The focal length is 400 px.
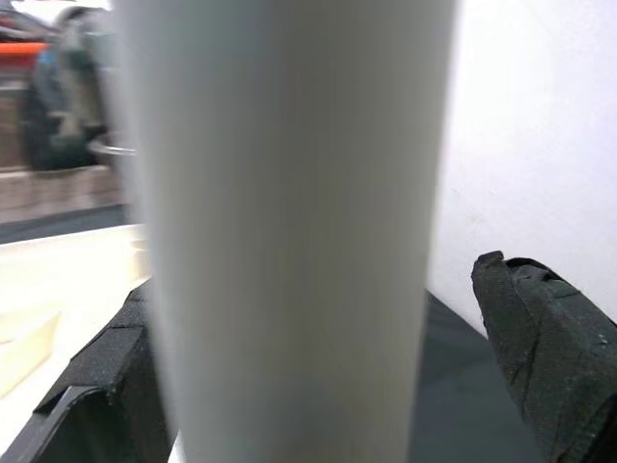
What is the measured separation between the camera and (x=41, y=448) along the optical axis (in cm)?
5.2

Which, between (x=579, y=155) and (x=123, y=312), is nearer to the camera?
(x=123, y=312)

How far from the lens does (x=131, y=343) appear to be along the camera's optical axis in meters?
0.067

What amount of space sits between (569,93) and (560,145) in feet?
0.116

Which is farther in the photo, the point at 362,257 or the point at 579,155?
the point at 579,155

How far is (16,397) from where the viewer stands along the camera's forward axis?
0.287 metres

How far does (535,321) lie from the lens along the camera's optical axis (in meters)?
0.074

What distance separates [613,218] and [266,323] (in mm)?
293

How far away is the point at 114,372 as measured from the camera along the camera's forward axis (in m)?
0.061

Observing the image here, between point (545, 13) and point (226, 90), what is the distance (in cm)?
33.3

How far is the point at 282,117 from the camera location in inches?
1.45

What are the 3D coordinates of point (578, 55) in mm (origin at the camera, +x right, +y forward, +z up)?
(180, 263, 118)

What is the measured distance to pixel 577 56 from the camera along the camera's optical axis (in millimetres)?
264

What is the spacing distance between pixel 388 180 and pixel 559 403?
50 millimetres

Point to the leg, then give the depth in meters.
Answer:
(289,233), 0.042 meters

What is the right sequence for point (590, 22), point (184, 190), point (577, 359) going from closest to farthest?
point (184, 190), point (577, 359), point (590, 22)

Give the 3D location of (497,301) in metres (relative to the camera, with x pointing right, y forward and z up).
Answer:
(0.041, 0.086, -0.015)

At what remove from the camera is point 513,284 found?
8.2 cm
